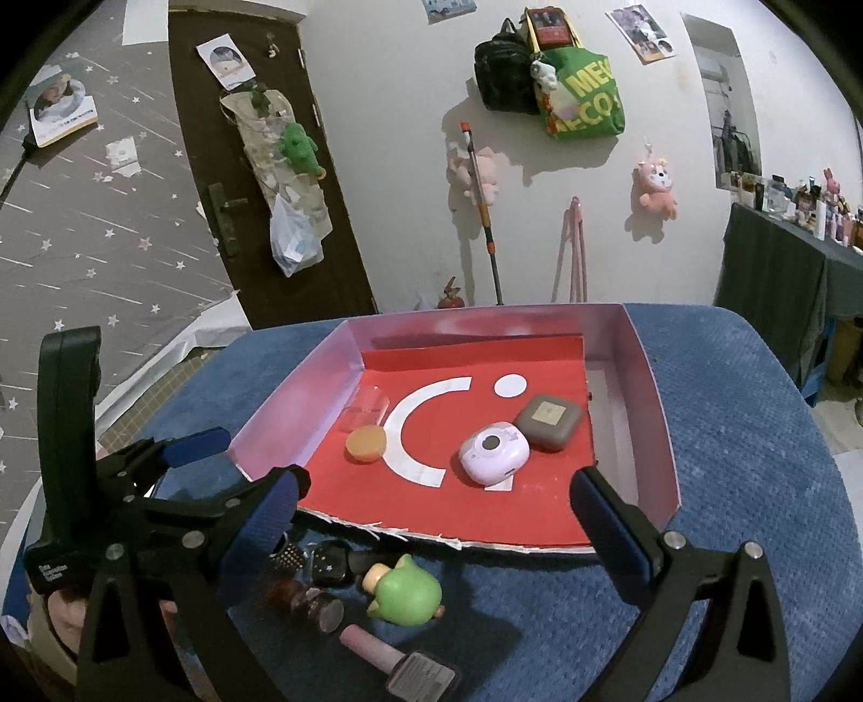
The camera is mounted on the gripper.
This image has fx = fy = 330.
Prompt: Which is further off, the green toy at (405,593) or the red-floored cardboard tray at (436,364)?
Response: the red-floored cardboard tray

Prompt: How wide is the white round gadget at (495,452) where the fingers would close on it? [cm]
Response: about 5 cm

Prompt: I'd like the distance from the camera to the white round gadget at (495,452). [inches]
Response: about 9 in

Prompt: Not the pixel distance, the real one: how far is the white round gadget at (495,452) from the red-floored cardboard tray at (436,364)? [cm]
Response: about 16 cm

